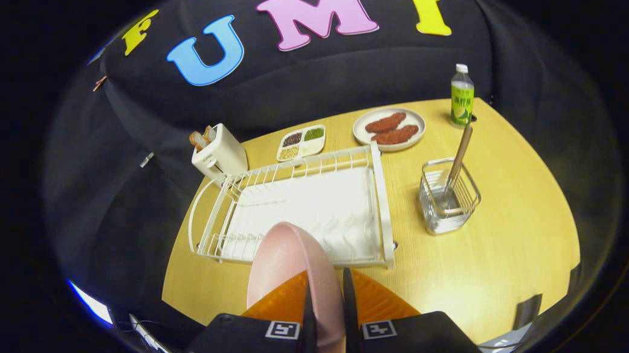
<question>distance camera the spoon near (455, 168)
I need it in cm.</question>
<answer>25.8 centimeters</answer>
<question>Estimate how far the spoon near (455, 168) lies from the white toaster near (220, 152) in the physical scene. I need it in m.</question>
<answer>0.562 meters</answer>
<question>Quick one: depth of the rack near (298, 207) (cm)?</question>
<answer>43.8 centimeters</answer>
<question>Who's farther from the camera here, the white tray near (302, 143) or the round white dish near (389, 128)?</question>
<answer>the white tray</answer>
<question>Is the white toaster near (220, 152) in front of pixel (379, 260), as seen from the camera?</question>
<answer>no</answer>
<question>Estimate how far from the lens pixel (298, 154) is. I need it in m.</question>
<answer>0.573 meters</answer>
